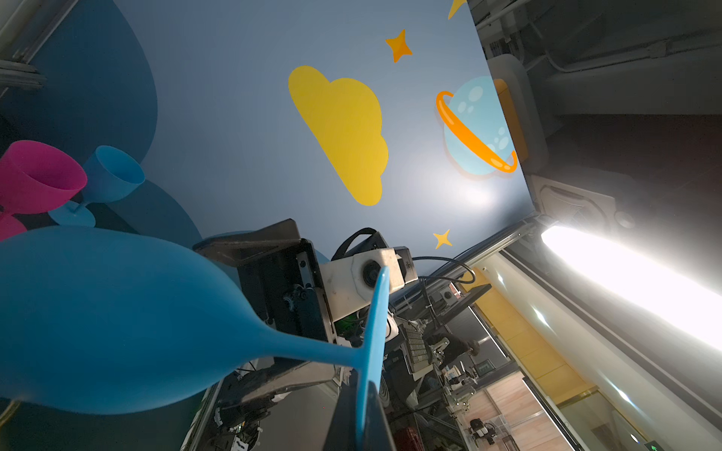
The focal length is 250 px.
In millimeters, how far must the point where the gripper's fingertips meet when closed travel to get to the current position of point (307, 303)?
129

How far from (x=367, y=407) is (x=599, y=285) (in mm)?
735

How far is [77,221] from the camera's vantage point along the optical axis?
0.534m

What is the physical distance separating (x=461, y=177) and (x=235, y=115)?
1.999ft

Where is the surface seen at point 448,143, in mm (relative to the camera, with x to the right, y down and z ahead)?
(248, -268, 678)

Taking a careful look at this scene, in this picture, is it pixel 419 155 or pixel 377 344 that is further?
pixel 419 155

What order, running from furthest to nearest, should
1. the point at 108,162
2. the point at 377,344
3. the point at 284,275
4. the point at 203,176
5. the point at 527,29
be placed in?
1. the point at 527,29
2. the point at 203,176
3. the point at 108,162
4. the point at 284,275
5. the point at 377,344

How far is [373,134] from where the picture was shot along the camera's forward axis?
64.9cm

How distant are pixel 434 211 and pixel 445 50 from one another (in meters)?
0.369

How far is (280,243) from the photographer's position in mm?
203

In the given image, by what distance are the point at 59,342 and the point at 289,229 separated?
141mm

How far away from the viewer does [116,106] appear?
0.571 meters

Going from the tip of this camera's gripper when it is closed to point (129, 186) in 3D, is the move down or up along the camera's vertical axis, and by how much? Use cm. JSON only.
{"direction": "up", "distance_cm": 17.0}

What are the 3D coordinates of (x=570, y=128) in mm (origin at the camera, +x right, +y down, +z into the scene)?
(2090, -1111, 2464)

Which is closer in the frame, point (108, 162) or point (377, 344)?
point (377, 344)

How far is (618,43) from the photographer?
6.318ft

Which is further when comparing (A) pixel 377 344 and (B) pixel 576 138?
(B) pixel 576 138

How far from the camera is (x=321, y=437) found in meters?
0.831

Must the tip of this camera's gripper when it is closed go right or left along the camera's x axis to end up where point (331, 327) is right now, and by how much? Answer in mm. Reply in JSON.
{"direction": "left", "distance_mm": 20}

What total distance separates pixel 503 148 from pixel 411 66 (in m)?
0.327

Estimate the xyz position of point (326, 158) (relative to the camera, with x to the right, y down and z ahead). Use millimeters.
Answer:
(-77, -226, 662)

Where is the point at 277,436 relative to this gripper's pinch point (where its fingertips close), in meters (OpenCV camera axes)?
(-0.210, 0.418, 0.595)

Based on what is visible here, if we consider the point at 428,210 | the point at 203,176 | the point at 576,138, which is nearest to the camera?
the point at 203,176

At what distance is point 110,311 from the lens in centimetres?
10.2

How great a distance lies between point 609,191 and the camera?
208.9cm

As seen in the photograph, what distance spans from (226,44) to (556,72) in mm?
2807

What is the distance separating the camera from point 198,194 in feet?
2.200
